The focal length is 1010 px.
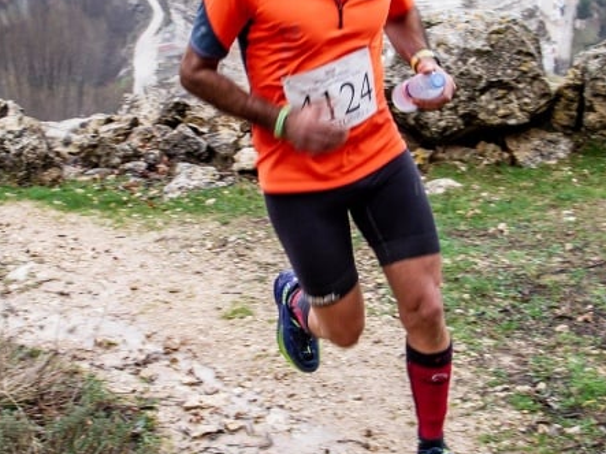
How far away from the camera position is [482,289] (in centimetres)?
580

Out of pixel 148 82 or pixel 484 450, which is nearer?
pixel 484 450

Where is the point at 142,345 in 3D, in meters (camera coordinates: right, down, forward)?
(-0.81, 0.60, 5.16)

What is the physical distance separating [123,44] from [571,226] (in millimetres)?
15140

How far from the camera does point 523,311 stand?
18.2ft

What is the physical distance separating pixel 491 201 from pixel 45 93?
39.9 feet

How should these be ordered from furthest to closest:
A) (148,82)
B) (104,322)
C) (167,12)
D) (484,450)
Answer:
(167,12), (148,82), (104,322), (484,450)

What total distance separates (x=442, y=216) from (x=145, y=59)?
502 inches

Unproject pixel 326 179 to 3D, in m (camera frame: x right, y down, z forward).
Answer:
(0.08, -0.17, 3.55)

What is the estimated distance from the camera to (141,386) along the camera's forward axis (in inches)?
185

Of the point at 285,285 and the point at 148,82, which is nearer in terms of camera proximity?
the point at 285,285

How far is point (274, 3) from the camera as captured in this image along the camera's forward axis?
11.1ft

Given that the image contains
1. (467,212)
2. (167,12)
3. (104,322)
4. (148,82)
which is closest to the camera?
(104,322)

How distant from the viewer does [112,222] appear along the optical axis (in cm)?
720

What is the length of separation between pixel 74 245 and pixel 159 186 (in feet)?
4.74

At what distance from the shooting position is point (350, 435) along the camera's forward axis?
439 centimetres

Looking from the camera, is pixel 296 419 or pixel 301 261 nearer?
pixel 301 261

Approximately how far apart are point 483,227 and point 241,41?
3.71m

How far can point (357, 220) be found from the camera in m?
3.72

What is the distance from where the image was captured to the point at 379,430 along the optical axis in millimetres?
4436

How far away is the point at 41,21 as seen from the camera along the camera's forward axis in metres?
21.0

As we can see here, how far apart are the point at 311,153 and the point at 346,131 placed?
156 millimetres

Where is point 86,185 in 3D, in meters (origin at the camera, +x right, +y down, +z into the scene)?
(-1.72, -0.33, 8.09)
